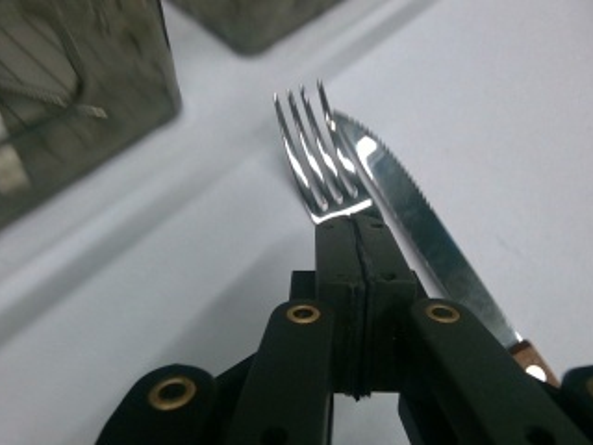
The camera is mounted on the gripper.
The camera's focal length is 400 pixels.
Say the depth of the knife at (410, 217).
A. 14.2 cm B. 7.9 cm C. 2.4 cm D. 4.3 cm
A

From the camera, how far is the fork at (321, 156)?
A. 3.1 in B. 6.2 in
B

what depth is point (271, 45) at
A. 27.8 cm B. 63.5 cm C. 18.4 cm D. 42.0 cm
C

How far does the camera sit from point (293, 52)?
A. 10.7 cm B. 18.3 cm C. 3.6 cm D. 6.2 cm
B

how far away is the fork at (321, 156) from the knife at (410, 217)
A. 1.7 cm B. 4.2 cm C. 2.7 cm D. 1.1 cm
B

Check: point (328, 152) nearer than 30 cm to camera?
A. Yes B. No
A

